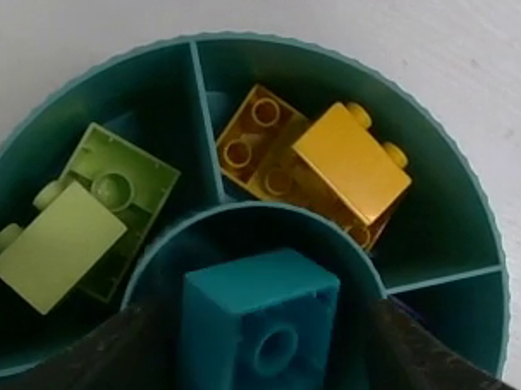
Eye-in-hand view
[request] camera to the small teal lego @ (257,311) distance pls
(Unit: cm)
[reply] 13.3 centimeters
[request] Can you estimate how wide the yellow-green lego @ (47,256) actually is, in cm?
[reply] 2.0 centimeters
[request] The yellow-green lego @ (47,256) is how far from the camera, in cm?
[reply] 17.8 centimeters
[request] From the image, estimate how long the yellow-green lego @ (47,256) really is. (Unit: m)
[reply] 0.032 meters
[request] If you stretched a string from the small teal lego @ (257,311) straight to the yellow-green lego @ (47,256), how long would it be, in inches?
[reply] 2.9 inches
